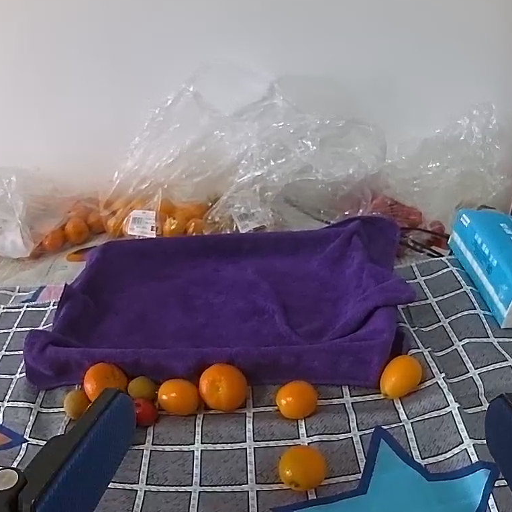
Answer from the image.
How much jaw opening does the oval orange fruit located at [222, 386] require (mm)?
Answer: 40 millimetres
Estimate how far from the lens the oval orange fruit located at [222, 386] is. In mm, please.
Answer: 320 millimetres
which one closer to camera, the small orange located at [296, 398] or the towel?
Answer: the small orange
